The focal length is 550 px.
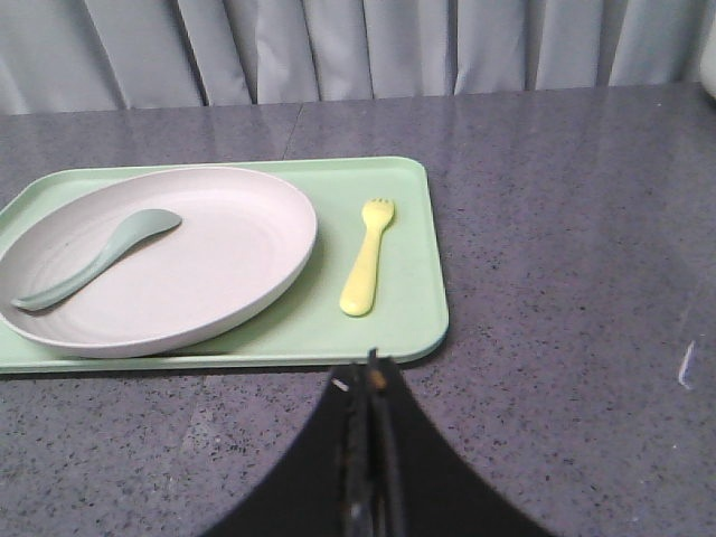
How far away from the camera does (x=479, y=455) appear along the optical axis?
0.278 meters

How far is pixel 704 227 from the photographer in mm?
426

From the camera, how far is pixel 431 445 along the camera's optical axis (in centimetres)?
8.1

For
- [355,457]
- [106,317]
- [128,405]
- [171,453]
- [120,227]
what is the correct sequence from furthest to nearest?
[120,227] > [106,317] > [128,405] > [171,453] > [355,457]

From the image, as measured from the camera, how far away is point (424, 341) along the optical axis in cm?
33.9

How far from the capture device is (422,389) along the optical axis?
1.033 ft

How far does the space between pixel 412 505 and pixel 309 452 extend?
19 millimetres

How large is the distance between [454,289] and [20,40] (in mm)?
648

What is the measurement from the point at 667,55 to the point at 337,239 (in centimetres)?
50.2

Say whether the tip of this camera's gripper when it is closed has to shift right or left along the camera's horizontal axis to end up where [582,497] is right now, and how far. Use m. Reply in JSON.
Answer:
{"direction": "right", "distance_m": 0.102}

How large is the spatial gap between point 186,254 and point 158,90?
1.243ft

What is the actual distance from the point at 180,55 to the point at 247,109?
4.03 inches

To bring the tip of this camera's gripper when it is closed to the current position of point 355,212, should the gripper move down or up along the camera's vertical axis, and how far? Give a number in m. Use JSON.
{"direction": "up", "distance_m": 0.070}

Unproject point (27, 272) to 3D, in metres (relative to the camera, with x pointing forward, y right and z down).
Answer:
(0.410, -0.241, 0.012)

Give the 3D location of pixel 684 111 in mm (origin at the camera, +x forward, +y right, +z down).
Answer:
(612, 363, -159)

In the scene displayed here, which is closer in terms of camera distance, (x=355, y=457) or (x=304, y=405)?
(x=355, y=457)

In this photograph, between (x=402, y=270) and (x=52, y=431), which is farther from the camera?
(x=402, y=270)

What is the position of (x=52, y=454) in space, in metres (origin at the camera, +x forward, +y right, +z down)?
(0.296, -0.161, 0.106)

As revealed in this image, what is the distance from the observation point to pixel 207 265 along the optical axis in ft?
1.390

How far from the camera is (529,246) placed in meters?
0.421

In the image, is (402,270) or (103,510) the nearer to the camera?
(103,510)

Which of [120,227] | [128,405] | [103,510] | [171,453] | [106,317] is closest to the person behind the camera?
[103,510]

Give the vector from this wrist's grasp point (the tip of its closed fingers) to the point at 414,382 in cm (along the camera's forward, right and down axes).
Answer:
(20.3, 3.2, 4.1)

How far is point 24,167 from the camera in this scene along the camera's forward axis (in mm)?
609

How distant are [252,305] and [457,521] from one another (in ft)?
0.954

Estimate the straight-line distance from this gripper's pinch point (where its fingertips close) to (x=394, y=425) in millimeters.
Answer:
31

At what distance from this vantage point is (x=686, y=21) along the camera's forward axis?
643 mm
